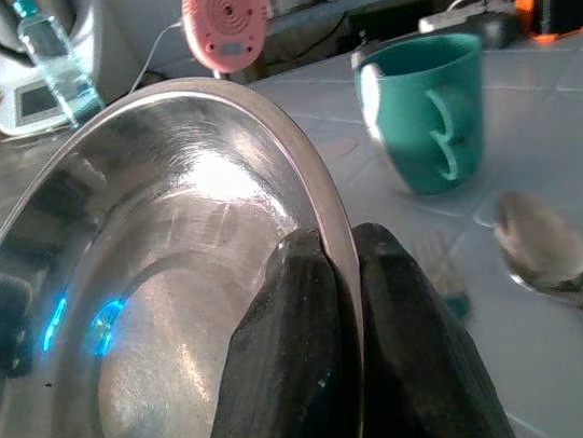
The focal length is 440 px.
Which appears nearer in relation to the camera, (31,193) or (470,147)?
(31,193)

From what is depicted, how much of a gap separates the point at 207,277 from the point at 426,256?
5.96 inches

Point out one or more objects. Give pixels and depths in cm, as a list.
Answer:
- spoon (545,249): 21.4 cm
- fork (446,281): 23.4 cm

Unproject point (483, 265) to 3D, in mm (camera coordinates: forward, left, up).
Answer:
(237, -104, -26)

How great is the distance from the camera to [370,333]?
6.6 cm

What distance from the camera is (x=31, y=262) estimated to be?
0.552ft

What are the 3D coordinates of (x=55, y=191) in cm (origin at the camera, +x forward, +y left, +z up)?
(16.2, 8.8, 1.0)

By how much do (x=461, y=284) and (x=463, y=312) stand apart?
19 mm

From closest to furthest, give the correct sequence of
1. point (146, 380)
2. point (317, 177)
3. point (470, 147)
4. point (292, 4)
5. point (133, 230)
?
1. point (317, 177)
2. point (146, 380)
3. point (133, 230)
4. point (470, 147)
5. point (292, 4)

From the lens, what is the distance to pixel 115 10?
949 millimetres

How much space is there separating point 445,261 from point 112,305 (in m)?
0.175

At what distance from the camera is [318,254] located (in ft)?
0.256

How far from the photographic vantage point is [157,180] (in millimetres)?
166

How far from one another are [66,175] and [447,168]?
0.212 m

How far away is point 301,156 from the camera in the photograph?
9.3 cm

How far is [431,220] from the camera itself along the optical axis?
28.3 centimetres

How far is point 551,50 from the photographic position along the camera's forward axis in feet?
1.579

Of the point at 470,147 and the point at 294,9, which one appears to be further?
the point at 294,9
